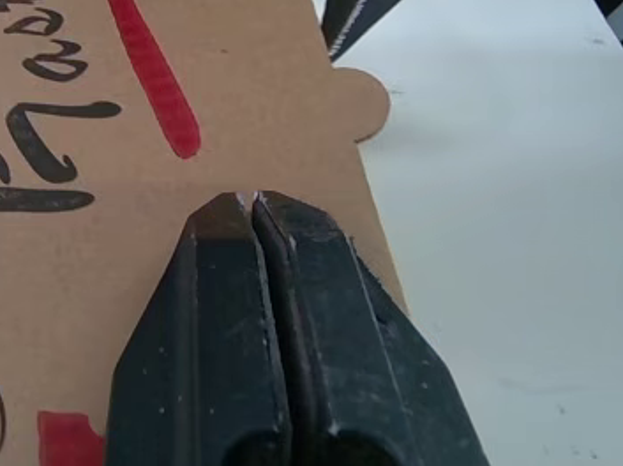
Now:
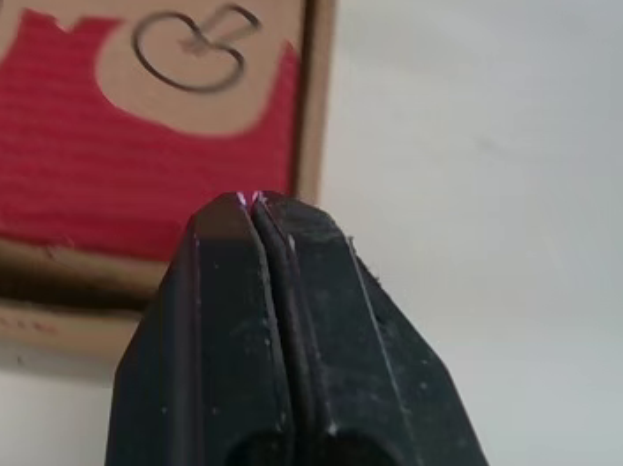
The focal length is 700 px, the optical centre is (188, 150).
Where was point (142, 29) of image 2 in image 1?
hidden
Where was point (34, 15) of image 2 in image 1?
[55, 419]
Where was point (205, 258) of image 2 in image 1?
on the gripper
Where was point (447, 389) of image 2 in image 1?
on the gripper
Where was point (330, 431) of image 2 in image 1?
on the gripper
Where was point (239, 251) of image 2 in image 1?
on the gripper
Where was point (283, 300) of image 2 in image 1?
on the gripper
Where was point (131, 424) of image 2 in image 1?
on the gripper
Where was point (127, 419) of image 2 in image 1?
on the gripper
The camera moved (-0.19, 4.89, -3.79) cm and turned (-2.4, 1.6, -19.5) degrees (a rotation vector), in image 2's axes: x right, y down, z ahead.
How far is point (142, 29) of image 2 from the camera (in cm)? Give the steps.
In image 1: hidden, so can't triangulate
Depth ≈ 13.1 cm
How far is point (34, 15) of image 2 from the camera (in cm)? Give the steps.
In image 1: (55, 419)
Lens distortion: small
With the camera's turn undone = (55, 419) rotated by (2.4, -1.6, 19.5) degrees = (-40, 326)
Parallax in y = 326 - 15 = 311 px
Pixels from centre = 326 - 150 = 176 px
Depth = (focal length · move down - pixels from centre · move ahead) / parallax = (700 · 4.89 - 176 · (-3.79)) / 311 = (3423 - (-667.04)) / 311 = 4090.04 / 311 = 13.2 cm
